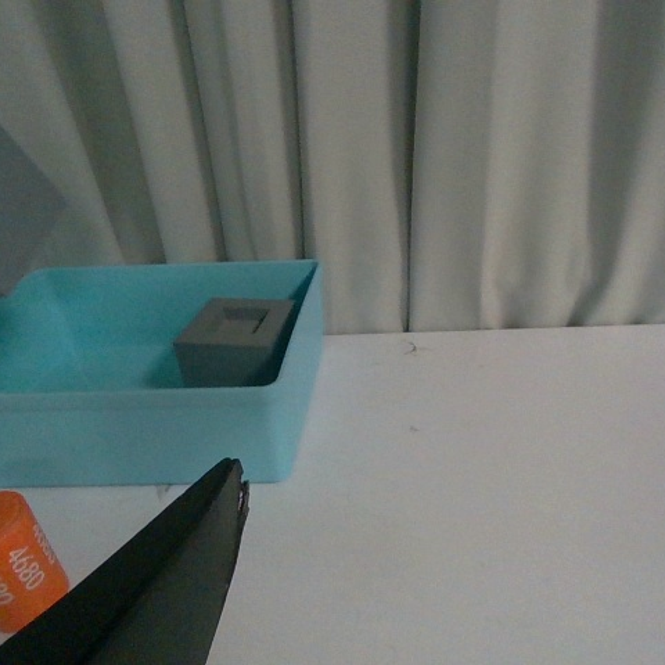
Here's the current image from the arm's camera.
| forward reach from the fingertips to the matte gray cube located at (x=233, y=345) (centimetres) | 33.7 |
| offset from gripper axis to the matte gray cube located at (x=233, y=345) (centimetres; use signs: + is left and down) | (15.3, 17.6) |
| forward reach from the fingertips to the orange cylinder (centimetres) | 13.5 |
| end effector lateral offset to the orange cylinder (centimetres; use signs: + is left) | 23.9 |
